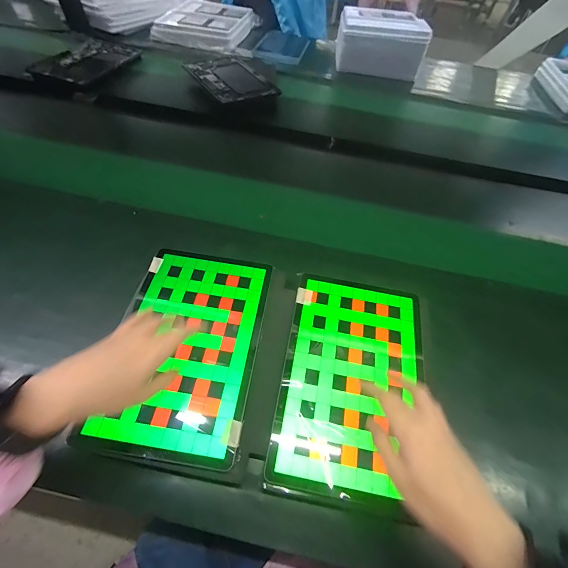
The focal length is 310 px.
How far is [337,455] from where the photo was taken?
1.026 ft

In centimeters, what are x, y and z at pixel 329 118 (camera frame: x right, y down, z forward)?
(14.9, -53.8, 99.1)

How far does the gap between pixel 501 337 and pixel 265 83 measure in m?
0.800

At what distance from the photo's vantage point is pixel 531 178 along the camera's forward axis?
26.03 inches

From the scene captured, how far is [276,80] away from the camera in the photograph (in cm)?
85.3

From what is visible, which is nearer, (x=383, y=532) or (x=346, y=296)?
(x=383, y=532)

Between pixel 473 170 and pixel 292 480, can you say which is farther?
pixel 473 170

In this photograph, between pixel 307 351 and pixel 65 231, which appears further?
pixel 65 231

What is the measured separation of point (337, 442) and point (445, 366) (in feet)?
0.581

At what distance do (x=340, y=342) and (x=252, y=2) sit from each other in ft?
4.877

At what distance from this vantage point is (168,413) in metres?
0.323

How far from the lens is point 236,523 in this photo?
1.053 feet

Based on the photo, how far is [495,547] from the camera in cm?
19.7

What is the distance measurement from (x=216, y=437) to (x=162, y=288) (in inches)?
7.90

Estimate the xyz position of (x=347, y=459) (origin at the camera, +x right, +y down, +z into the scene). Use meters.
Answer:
(0.064, 0.180, 0.312)

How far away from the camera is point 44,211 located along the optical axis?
50.0 cm

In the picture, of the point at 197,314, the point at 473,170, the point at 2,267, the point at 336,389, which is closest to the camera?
the point at 336,389

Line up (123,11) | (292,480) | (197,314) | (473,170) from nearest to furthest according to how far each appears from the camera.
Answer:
1. (292,480)
2. (197,314)
3. (473,170)
4. (123,11)

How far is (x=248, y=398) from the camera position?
0.338 m

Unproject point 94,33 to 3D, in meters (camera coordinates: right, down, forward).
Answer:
(-0.549, -0.727, 0.884)

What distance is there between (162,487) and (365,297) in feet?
1.060

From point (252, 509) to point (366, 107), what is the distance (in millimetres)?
1081

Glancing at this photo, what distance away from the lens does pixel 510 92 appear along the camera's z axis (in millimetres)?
1037
